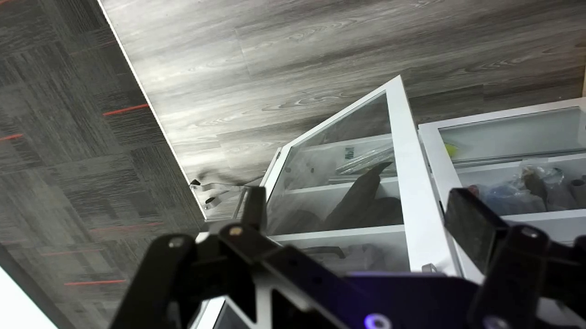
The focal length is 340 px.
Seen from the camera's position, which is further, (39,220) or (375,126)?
(39,220)

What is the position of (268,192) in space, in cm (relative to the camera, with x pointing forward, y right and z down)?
(123.3, -9.7, 9.8)

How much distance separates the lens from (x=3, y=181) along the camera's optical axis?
2.172m

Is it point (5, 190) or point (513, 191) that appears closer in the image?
point (513, 191)

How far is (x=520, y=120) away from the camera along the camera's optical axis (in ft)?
4.022

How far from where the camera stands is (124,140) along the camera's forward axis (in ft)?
5.961

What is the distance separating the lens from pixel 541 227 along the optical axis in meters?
0.850

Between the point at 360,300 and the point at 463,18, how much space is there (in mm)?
1425

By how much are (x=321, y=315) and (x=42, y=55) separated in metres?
2.079

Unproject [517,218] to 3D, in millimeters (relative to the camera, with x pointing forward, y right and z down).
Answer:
(867, 572, 138)

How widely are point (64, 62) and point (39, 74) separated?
7.34 inches

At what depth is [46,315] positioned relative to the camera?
2.809 metres

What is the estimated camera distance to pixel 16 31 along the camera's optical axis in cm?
160.3

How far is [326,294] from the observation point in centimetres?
8.0

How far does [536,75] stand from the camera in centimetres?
129.0

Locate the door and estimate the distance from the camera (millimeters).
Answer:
[414,183], 666 millimeters

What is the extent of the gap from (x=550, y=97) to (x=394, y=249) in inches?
37.42

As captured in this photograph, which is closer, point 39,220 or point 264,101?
point 264,101
